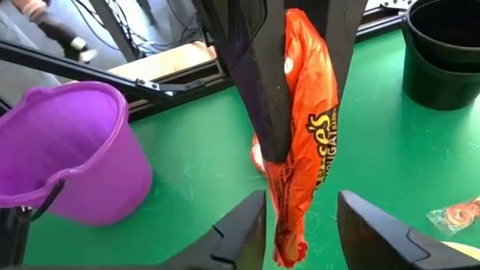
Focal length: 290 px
sideways and up-down gripper shift to the orange candy packet	0.5 cm left and 3.2 cm up
the orange candy packet distance from viewpoint	8.6 cm
